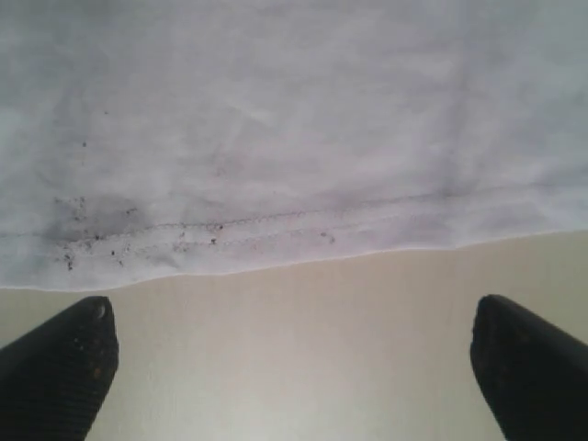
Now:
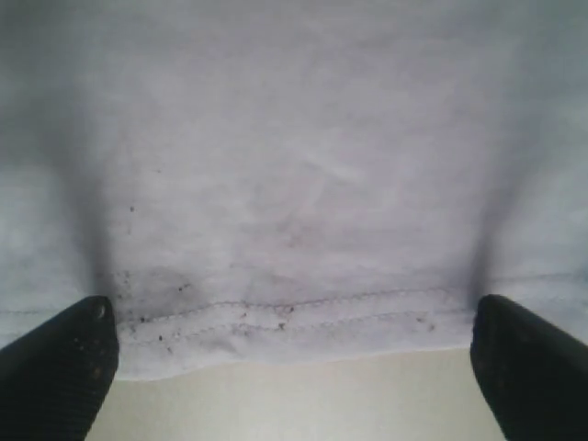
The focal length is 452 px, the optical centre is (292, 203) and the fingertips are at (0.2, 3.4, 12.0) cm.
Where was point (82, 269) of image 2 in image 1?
[43, 196]
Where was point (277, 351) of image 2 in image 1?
[211, 262]
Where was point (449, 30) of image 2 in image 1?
out of view
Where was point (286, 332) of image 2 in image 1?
[217, 246]
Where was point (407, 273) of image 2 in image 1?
[312, 196]
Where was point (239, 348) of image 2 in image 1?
[179, 262]
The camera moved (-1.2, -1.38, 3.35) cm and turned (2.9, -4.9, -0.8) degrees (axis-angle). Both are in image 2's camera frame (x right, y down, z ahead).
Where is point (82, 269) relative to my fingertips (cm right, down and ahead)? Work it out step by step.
In image 1: (43, 196)
Lens distortion: small
Without the rotation = (43, 196) rotated by (-2.9, 4.9, 0.8) degrees = (91, 216)
Disparity in y = 216 - 269 = -53 px
Pixels from centre = 216 - 203 = 13 px
Depth = (focal length × move down - pixels from centre × move ahead) / disparity = (452 × (-1.38) - 13 × 3.35) / (-53) = (-623.76 - 43.55) / (-53) = -667.31 / (-53) = 12.6 cm
Right of the camera = (x - centre x) × depth / focal length = (82 - 292) × 12.6 / 452 = -5.9 cm
Down from the camera = (y - centre y) × depth / focal length = (269 - 203) × 12.6 / 452 = 1.8 cm
From the fingertips = (right, down, depth) - fingertips = (-5.9, 1.8, 12.6) - (0.2, 3.4, 12.0) = (-6.1, -1.6, 0.6) cm
If I closed now, would that point be between the fingertips? no
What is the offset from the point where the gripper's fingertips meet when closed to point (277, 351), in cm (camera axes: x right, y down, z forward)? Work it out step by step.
In image 1: (211, 262)
Lens distortion: small
Without the rotation = (211, 262) rotated by (-2.9, 4.9, 0.8) degrees = (249, 284)
Disparity in y = 284 - 351 = -67 px
Pixels from centre = 284 - 203 = 81 px
Depth = (focal length × move down - pixels from centre × move ahead) / disparity = (452 × (-1.38) - 81 × 3.35) / (-67) = (-623.76 - 271.35) / (-67) = -895.11 / (-67) = 13.4 cm
Right of the camera = (x - centre x) × depth / focal length = (277 - 292) × 13.4 / 452 = -0.4 cm
Down from the camera = (y - centre y) × depth / focal length = (351 - 203) × 13.4 / 452 = 4.4 cm
From the fingertips = (right, down, depth) - fingertips = (-0.4, 4.4, 13.4) - (0.2, 3.4, 12.0) = (-0.6, 1.0, 1.4) cm
If I closed now, would that point be between the fingertips? maybe
